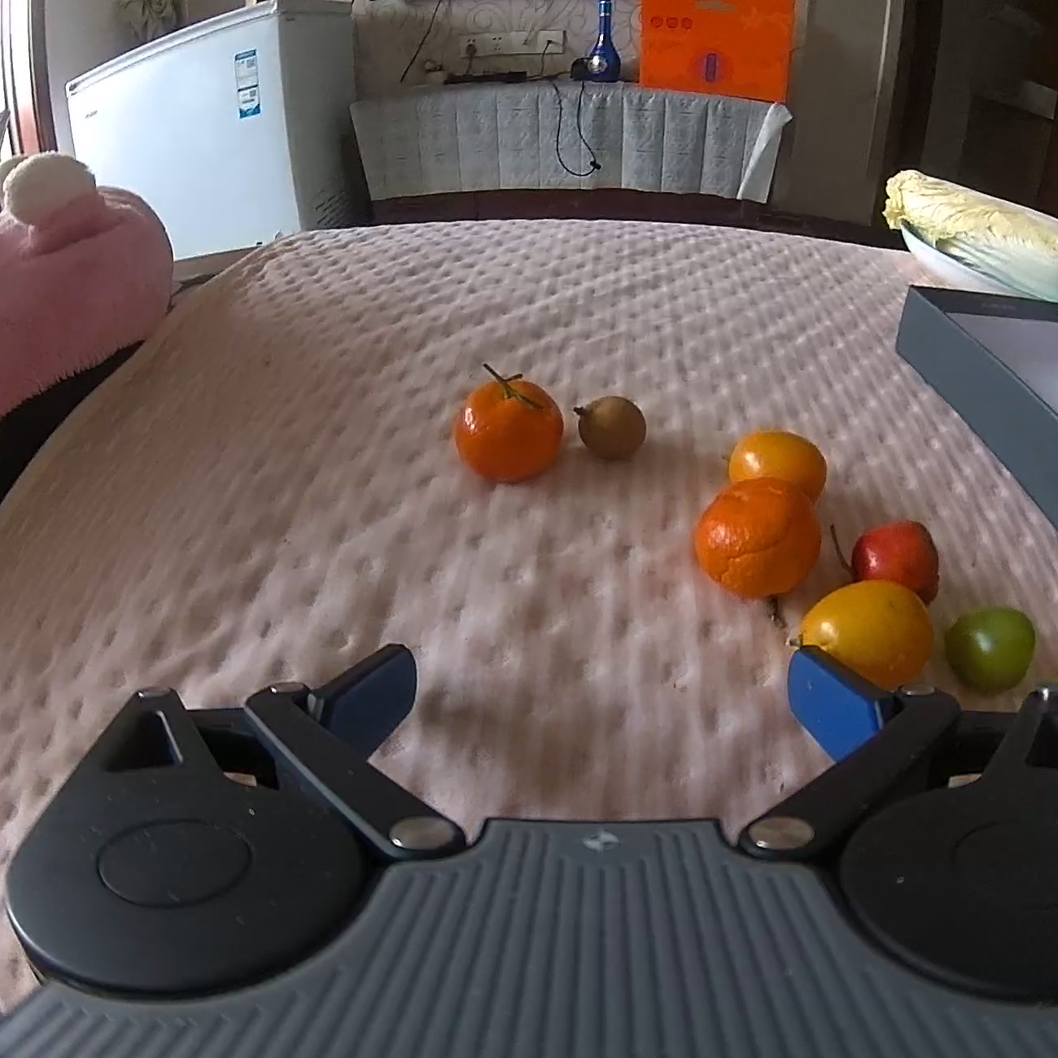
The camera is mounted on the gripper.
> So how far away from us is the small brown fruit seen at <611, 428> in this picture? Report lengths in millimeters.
approximately 226 mm
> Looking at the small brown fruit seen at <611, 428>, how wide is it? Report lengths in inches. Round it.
approximately 1 in
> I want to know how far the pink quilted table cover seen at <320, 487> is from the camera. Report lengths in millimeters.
approximately 218 mm
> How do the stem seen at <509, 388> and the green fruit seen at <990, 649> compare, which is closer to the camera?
the green fruit
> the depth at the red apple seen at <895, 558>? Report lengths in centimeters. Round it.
approximately 17 cm
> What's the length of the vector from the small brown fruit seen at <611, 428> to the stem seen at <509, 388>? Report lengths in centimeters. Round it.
approximately 4 cm
